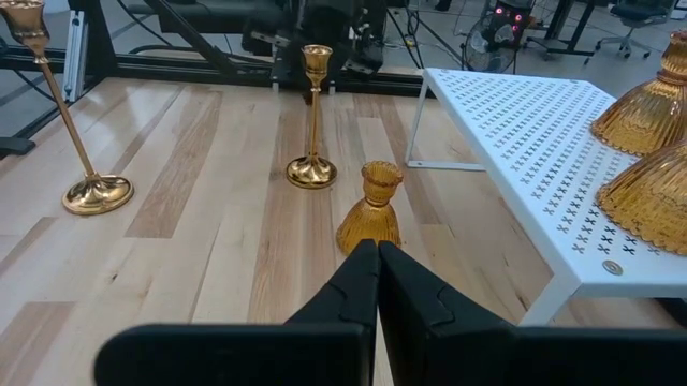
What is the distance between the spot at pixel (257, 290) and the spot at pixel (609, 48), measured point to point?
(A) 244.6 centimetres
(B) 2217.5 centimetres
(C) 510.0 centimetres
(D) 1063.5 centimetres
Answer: C
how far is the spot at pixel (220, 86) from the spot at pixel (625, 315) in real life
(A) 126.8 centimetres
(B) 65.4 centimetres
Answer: B
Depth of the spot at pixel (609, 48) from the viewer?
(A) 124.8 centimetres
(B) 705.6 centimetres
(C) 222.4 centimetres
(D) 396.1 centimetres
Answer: D
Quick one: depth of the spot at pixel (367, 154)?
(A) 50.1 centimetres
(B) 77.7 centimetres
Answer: A
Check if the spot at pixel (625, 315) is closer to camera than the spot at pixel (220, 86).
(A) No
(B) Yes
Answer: B
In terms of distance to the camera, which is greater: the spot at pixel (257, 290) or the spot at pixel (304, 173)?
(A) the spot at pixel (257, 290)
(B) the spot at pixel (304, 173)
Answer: B
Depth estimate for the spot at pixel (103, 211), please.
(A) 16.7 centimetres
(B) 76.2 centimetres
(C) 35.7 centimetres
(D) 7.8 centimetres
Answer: C
